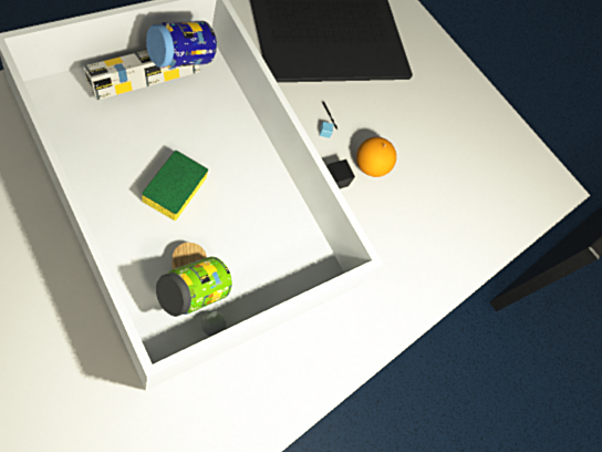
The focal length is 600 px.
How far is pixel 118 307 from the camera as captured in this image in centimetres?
84.5

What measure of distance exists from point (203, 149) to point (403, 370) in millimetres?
1030

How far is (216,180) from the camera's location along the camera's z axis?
43.06 inches

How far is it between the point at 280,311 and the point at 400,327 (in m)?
0.27

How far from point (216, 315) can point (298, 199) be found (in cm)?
28.0

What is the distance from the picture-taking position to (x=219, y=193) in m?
1.08

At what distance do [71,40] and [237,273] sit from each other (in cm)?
49.2

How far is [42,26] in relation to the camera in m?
1.00

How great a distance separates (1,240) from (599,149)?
2215 millimetres

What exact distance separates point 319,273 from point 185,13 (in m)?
0.54

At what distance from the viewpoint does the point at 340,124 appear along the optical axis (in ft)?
3.99

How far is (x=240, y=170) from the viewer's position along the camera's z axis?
111.4 cm

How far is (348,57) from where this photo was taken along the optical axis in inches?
50.25

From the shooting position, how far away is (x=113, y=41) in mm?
1099

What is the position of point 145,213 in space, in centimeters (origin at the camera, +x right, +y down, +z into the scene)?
(-26.6, -2.2, 103.5)

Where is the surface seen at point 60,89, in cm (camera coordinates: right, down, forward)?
(-43.2, -24.5, 109.0)

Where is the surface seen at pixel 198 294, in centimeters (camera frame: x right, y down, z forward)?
(-15.2, 10.1, 89.7)

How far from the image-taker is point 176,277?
0.89m
